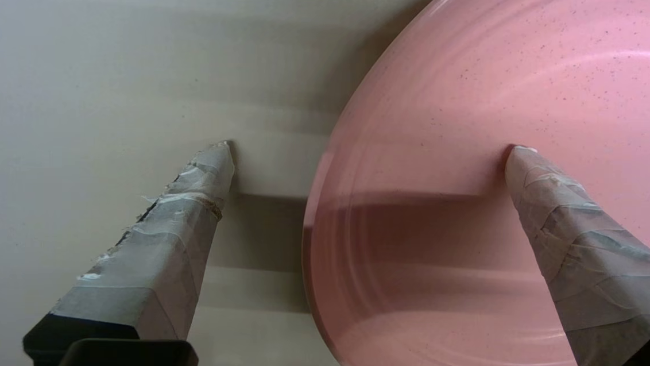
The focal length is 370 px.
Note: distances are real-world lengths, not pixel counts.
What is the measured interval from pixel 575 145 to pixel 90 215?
0.629 feet

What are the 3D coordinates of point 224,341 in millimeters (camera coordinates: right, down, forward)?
(-49, 77, 183)

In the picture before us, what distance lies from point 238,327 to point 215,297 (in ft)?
0.067

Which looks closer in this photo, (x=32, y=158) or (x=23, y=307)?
(x=32, y=158)

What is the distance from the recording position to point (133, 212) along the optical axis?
0.489 feet

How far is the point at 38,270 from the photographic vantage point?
16.1 cm

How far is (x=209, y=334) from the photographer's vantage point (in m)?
0.181

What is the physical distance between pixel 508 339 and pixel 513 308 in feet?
0.056

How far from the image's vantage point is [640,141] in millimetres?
135

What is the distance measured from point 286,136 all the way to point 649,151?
13.6cm

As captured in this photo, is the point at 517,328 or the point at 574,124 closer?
the point at 574,124

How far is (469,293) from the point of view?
0.163 m

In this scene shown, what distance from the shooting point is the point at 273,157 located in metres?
0.140

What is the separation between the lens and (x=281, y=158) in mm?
140

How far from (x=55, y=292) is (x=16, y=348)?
1.61 inches

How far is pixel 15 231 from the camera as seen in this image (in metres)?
0.152

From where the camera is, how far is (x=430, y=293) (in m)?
0.161

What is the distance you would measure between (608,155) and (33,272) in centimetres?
24.0

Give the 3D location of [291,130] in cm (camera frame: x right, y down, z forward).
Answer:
(-1.2, -1.9, 13.5)

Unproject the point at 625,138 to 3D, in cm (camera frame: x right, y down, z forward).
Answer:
(11.4, -1.7, 13.6)
